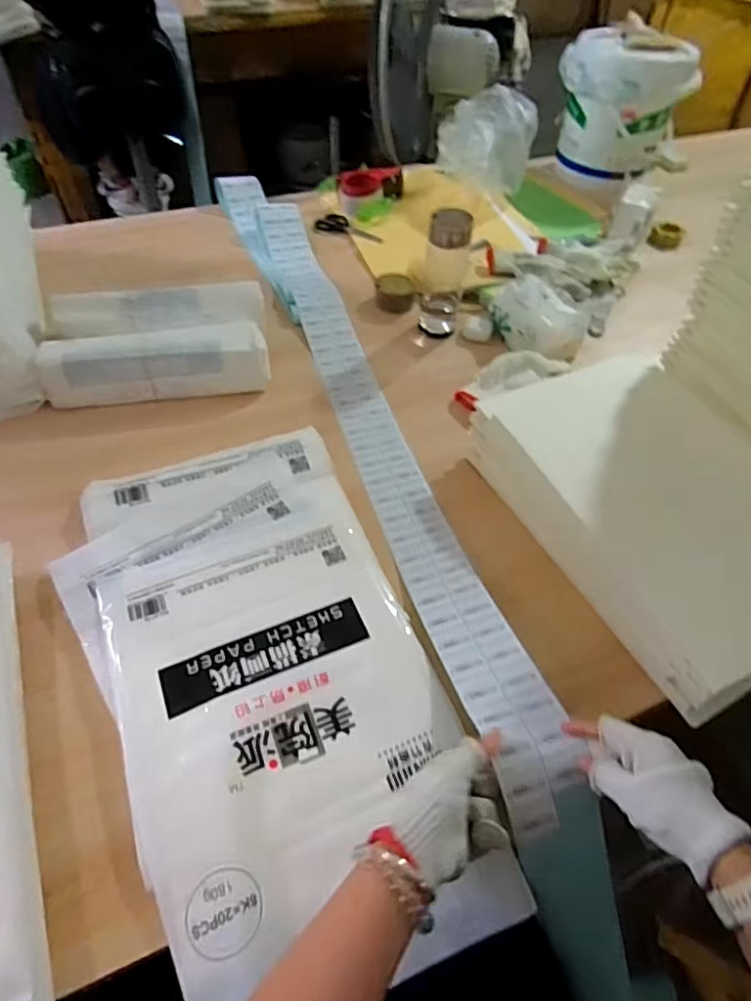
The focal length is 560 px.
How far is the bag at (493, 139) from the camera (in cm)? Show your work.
Opposite edges: (497, 83), (497, 195)
True size ≈ 23.3 cm
Size in the image = 195 − 83 = 112 px
Depth = focal length × true size ÷ size in the image = 560 × 23.3 ÷ 112 = 116.5 cm
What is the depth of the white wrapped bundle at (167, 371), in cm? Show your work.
Opposite edges: (39, 375), (269, 356)
True size ≈ 32.6 cm
Size in the image = √((269 − 39)² + (375 − 356)²) = 231 px
Depth = focal length × true size ÷ size in the image = 560 × 32.6 ÷ 231 = 79.0 cm
